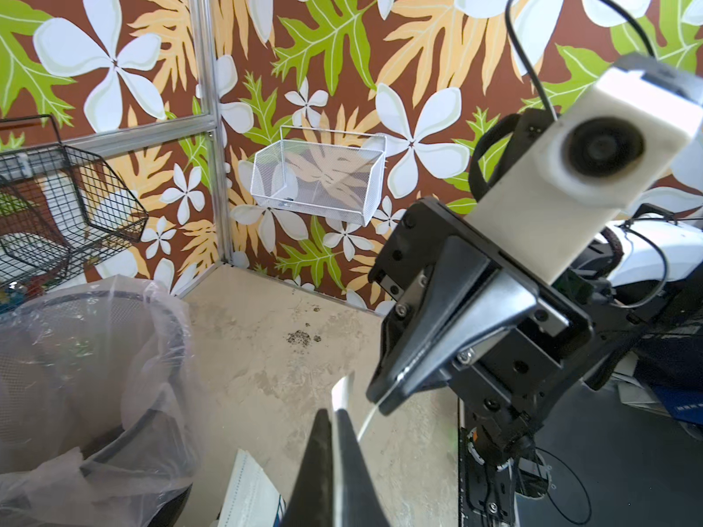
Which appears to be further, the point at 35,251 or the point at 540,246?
the point at 35,251

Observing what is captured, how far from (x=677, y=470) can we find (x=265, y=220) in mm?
1006

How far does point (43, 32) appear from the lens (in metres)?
0.380

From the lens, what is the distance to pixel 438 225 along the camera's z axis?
6.02 inches

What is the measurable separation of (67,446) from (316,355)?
16.96 inches

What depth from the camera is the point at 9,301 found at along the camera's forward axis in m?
0.311

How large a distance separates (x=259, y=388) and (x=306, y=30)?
0.683 meters

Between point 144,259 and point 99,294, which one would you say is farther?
point 144,259

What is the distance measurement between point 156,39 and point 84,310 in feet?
1.645

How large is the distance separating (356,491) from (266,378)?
0.602m

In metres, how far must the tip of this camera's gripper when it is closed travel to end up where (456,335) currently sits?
0.055

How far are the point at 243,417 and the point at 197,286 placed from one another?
40.0 cm

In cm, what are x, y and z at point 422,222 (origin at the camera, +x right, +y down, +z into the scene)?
(3.6, -2.0, 15.6)

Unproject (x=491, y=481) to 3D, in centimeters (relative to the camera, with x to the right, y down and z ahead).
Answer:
(23.4, 34.5, 52.0)

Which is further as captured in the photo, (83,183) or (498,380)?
(83,183)

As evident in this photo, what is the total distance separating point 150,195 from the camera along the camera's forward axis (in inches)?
24.64

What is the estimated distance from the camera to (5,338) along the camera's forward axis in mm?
308

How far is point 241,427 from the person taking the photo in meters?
0.525

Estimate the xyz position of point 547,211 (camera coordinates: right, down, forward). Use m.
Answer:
(0.083, -0.021, 0.132)

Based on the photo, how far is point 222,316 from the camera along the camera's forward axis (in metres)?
0.723

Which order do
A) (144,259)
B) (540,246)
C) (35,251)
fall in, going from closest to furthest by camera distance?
(540,246)
(35,251)
(144,259)

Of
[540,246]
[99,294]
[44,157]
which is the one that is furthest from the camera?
[44,157]

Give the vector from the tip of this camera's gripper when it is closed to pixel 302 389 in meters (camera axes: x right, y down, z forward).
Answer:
(-0.095, 0.193, 0.507)

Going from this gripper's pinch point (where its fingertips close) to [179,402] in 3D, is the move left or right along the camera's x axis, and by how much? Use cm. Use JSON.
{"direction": "left", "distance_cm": 16.8}

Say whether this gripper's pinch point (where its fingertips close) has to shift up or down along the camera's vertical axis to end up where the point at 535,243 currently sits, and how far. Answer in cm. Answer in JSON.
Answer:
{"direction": "up", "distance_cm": 5.8}

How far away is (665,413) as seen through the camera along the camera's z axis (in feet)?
2.194

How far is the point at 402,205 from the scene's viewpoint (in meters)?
0.701
